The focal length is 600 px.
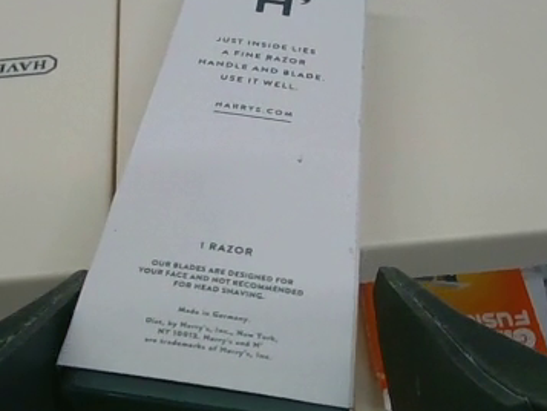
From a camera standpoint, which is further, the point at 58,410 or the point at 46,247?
the point at 46,247

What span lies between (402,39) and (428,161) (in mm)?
60

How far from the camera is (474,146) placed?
0.198m

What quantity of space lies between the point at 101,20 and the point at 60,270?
0.107 meters

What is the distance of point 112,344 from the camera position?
0.120 m

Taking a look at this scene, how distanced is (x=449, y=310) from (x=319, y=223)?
39mm

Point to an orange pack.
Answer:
(472,315)

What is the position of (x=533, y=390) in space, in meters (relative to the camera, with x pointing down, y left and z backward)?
(0.023, -0.033, -0.075)

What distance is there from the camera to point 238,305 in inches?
4.98

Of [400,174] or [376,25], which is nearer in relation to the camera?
[400,174]

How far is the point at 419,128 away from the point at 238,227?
3.55 inches

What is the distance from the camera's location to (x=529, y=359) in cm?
8.9

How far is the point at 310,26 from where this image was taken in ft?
0.594

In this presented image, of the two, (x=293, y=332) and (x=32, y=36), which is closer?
(x=293, y=332)

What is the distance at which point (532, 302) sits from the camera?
1.253 feet

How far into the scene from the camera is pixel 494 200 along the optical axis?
0.185m

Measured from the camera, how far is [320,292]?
0.426ft

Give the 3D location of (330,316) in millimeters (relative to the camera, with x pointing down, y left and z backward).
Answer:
(23, -12, -127)
